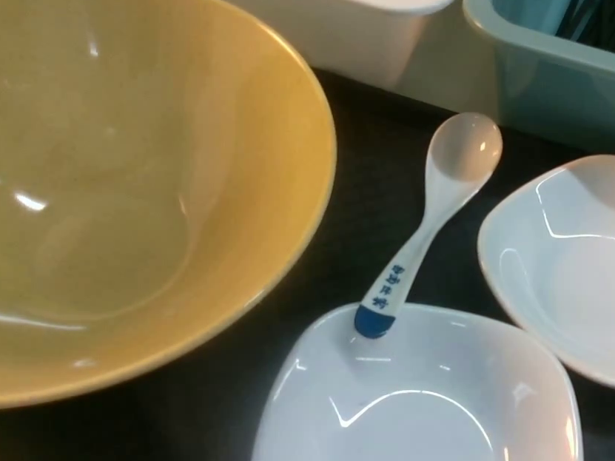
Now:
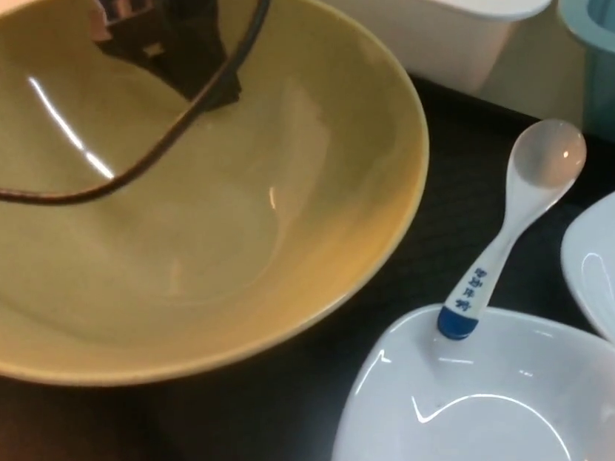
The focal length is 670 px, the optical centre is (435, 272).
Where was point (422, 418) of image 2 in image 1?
[343, 421]
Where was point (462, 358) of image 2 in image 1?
[381, 356]
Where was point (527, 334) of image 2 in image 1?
[444, 327]
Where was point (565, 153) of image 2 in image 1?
[482, 146]
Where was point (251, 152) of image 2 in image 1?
[161, 157]
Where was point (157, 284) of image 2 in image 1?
[65, 298]
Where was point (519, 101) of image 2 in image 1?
[437, 95]
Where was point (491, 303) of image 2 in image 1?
[409, 298]
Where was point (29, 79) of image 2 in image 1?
out of view
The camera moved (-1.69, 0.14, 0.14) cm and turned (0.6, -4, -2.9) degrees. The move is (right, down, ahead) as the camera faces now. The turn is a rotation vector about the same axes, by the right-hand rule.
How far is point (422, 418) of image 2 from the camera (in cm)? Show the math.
Same point in image 1: (343, 421)
Lens distortion: small
Corrected for the turn = (343, 421) rotated by (-0.6, 4, 2.9) degrees = (383, 424)
Shift in x = 383 - 422 = -39 px
Pixels from centre = 383 - 435 = -52 px
Depth = (focal length * move right - pixels from centre * move ahead) / shift = (670 * (-1.69) - (-52) * 0.14) / (-39) = (-1132.3 - (-7.28)) / (-39) = -1125.02 / (-39) = 28.8 cm
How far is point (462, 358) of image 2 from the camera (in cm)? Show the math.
Same point in image 1: (381, 356)
Lens distortion: small
Corrected for the turn = (381, 356) rotated by (-0.6, 4, 2.9) degrees = (423, 361)
Shift in x = 423 - 462 = -39 px
Pixels from centre = 423 - 435 = -12 px
Depth = (focal length * move right - pixels from centre * move ahead) / shift = (670 * (-1.69) - (-12) * 0.14) / (-39) = (-1132.3 - (-1.68)) / (-39) = -1130.62 / (-39) = 29.0 cm
